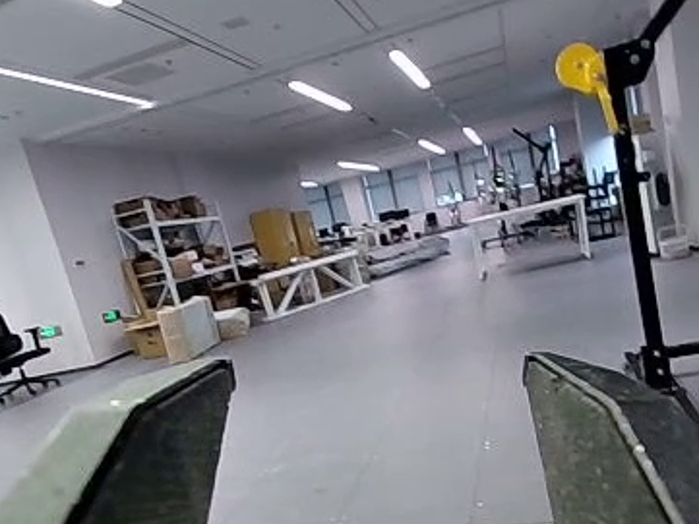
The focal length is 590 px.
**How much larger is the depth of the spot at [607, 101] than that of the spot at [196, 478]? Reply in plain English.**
The spot at [607, 101] sits 76.7 in further back.

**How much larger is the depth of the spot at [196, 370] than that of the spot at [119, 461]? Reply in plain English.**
The spot at [196, 370] sits 1.0 in further back.

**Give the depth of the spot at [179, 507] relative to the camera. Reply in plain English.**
3.0 in from the camera.

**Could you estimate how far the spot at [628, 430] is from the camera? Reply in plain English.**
Maybe 2.5 in.

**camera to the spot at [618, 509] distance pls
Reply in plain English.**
Around 2.5 in.

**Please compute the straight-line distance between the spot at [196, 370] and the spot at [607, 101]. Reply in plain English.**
Just about 86.7 in.

